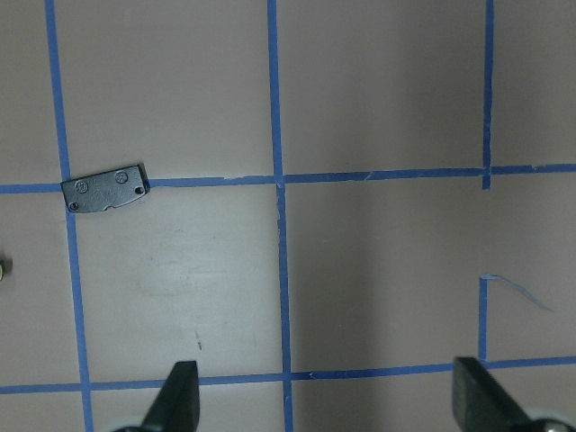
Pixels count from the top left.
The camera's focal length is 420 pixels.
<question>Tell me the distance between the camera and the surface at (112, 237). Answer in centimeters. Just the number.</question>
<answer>47.9</answer>
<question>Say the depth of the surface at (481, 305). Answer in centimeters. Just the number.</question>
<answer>50.7</answer>
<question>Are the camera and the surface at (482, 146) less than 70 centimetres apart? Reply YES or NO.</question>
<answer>YES</answer>
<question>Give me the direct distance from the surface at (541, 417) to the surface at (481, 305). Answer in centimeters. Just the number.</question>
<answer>17.2</answer>
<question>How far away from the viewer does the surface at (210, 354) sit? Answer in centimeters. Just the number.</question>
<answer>50.0</answer>
